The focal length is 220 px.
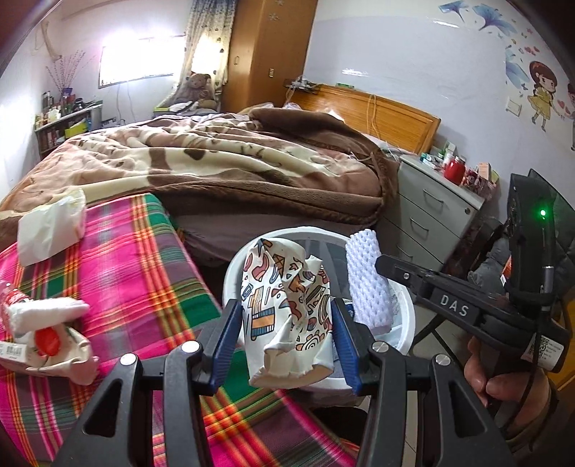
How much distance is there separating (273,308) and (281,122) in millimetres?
1130

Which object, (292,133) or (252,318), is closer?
(252,318)

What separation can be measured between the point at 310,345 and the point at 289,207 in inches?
19.11

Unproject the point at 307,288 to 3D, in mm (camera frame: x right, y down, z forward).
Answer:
(12, 22, 117)

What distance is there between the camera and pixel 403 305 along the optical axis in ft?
0.845

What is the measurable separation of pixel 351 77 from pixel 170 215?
1.672 meters

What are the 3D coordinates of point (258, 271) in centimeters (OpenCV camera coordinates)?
(-1.4, 1.3, 12.0)

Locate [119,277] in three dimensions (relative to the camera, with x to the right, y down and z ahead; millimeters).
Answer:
(-199, 36, 212)

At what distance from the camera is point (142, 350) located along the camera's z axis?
0.161 metres

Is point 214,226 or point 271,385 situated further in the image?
point 214,226

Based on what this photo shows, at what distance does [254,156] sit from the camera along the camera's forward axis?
0.687m

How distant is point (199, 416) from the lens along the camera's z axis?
0.048 metres

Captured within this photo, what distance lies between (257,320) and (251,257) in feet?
0.126

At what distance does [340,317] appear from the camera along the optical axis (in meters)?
0.099

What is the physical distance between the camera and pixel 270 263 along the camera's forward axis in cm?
11.7

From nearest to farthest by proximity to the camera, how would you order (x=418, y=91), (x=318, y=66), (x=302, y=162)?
(x=302, y=162) < (x=418, y=91) < (x=318, y=66)

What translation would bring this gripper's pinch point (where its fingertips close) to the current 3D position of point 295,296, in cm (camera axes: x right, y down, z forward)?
(0.6, -1.0, -1.9)

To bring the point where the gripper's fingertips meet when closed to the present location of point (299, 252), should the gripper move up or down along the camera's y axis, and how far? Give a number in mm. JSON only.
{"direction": "up", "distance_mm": 33}

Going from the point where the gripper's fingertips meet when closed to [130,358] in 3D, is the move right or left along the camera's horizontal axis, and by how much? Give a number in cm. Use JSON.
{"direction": "left", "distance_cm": 5.8}

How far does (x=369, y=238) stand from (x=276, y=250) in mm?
134

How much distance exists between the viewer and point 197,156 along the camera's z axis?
1.991 ft

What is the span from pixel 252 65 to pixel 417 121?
4.618 feet

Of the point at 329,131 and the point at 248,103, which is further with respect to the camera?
the point at 248,103

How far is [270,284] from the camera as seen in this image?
0.112 metres

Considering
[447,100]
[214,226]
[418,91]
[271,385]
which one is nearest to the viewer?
[271,385]

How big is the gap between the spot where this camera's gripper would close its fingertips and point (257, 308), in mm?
26

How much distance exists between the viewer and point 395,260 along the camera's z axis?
17.1 cm
